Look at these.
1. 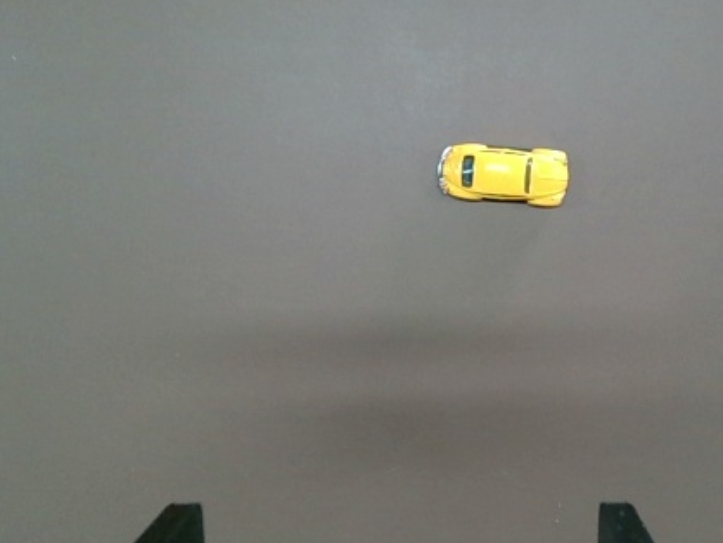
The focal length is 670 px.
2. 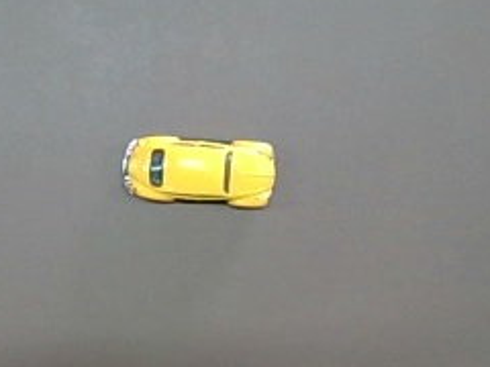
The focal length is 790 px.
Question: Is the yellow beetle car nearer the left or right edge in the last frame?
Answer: left

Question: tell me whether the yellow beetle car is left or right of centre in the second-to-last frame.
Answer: right

